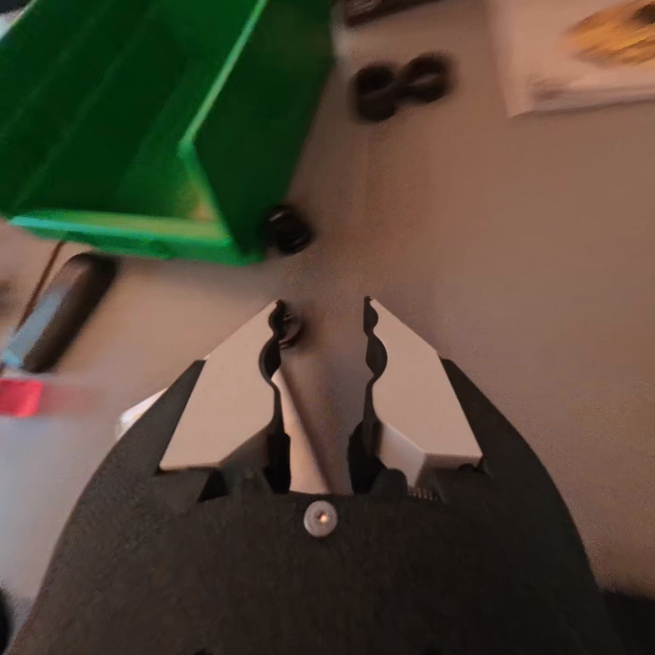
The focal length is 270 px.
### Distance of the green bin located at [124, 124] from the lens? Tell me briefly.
27.6 cm, roughly.

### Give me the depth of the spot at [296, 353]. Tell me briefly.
The depth is 18.5 cm.

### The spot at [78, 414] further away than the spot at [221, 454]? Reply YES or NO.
YES.

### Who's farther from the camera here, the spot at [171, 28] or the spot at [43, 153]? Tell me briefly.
The spot at [171, 28] is further away.

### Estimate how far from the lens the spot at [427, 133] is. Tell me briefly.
About 22.8 cm from the camera.

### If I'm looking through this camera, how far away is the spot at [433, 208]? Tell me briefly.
Somewhere near 20.2 cm.

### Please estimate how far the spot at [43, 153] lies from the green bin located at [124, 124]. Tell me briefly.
About 8.6 cm, straight-line.

